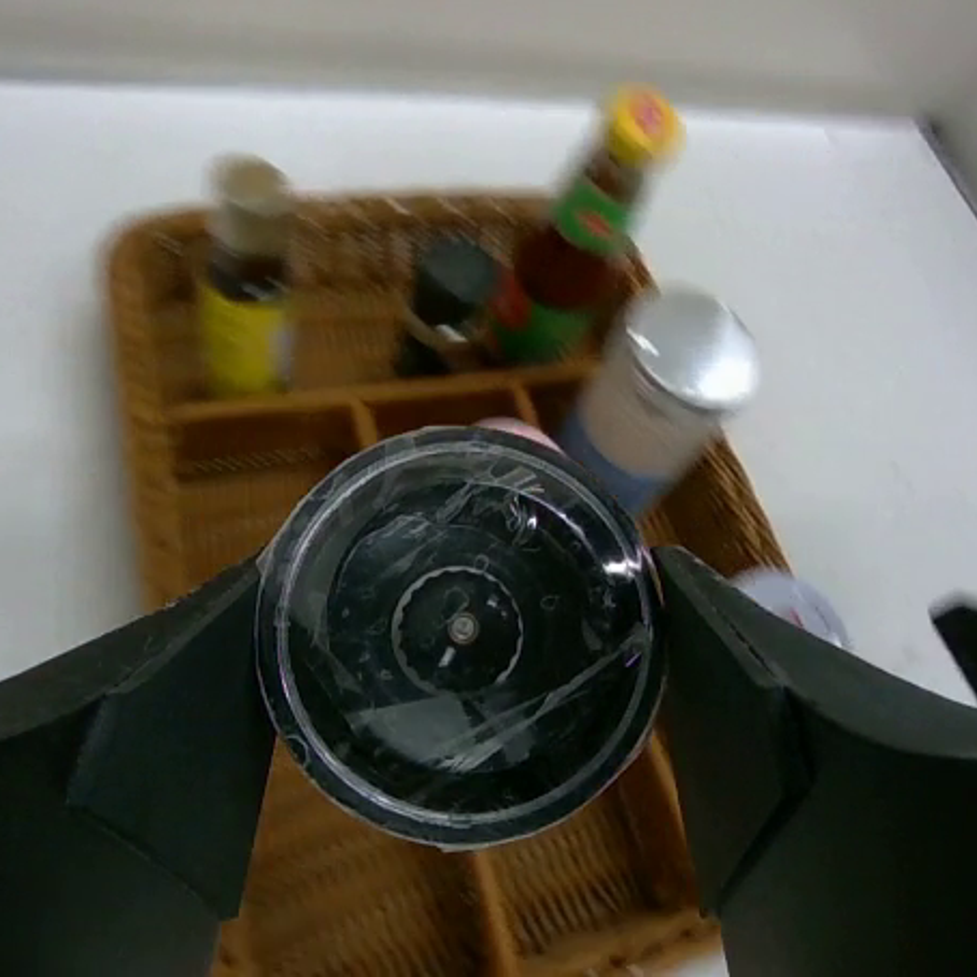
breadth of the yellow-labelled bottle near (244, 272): 42 mm
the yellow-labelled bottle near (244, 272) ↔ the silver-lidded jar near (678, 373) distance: 181 mm
